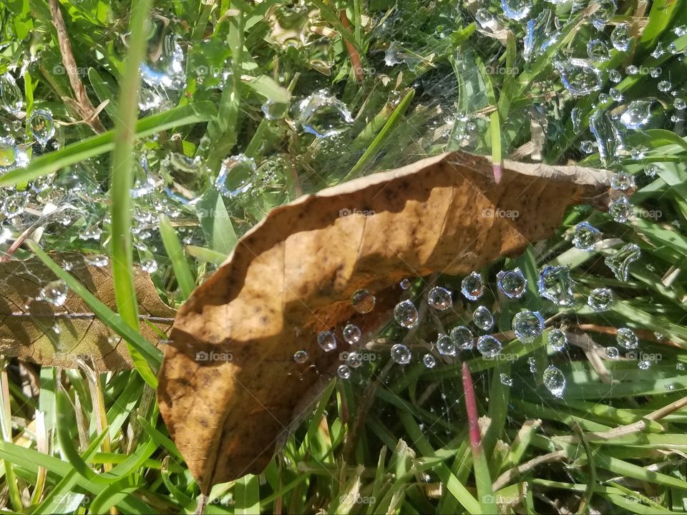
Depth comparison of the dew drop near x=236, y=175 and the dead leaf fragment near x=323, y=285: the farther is the dew drop.
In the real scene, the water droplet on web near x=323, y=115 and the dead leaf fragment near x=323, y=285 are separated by 38mm, point to point.
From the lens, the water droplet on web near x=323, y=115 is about 137mm away.
